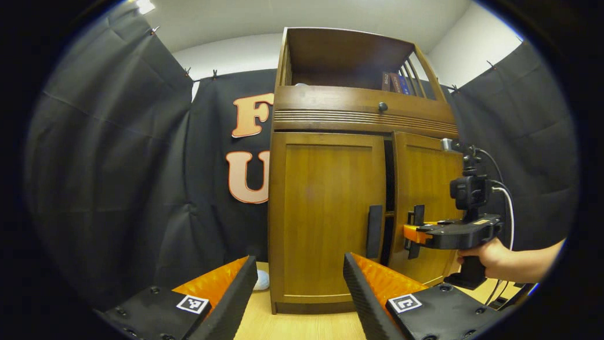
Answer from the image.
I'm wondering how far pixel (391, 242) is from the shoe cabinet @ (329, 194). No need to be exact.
9 inches
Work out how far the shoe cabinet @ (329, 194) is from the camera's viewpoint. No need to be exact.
17 inches
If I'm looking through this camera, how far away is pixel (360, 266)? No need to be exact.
5 inches
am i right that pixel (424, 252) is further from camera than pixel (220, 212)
no
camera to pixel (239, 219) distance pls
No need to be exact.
39 inches
